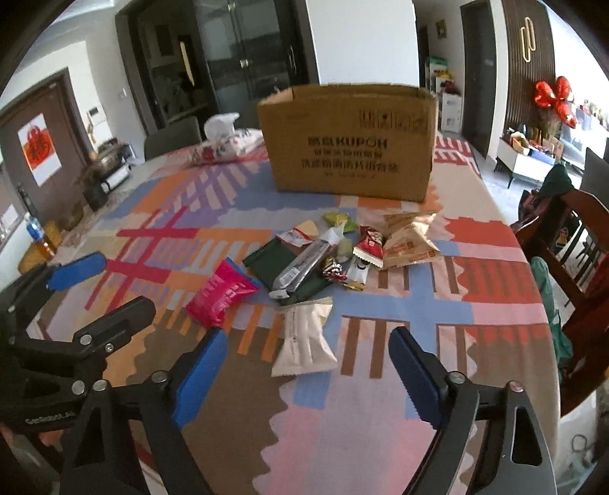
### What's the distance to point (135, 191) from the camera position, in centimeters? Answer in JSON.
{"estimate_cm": 57.7}

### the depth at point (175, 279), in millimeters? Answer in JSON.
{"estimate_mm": 271}

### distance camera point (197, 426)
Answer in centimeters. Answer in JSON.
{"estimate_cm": 14.9}

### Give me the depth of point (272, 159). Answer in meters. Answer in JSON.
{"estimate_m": 0.324}

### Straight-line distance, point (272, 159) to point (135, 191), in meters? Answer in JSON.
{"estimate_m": 0.566}

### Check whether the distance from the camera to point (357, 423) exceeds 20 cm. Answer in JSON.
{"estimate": false}

